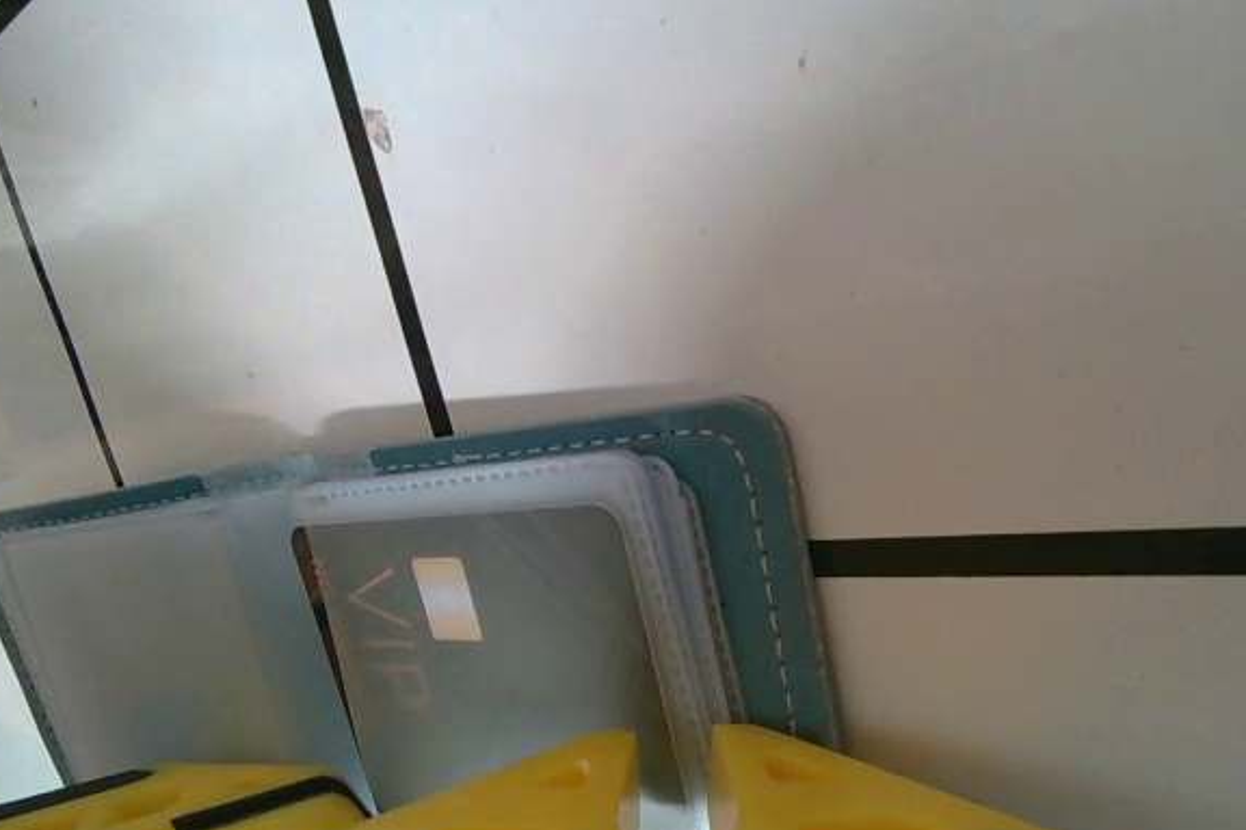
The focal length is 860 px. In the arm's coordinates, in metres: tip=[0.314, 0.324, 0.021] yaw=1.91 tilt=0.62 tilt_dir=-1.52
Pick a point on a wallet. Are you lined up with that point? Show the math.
Wallet: pixel (771, 556)
Spot straight below the gripper: (678, 771)
Offset right in the image ≈ 0.009 m
Offset up in the image ≈ 0.025 m
Image right, in the arm's axes = (cos(yaw), sin(yaw)) = (cos(1.91), sin(1.91)) = (-0.333, 0.943)
Image up, in the arm's axes = (-sin(yaw), cos(yaw)) = (-0.943, -0.333)
Move = offset right × image right + offset up × image up = 0.009 × (-0.333, 0.943) + 0.025 × (-0.943, -0.333) = (-0.027, 0.000) m
Target = tip + move = (0.314, 0.324) + (-0.027, 0.000) = (0.287, 0.324) m
Distance to move = √((-0.027)² + 0.000²) = 0.027 m
Lined up (within 0.02 m)? 0.027 ≥ 0.02, so no
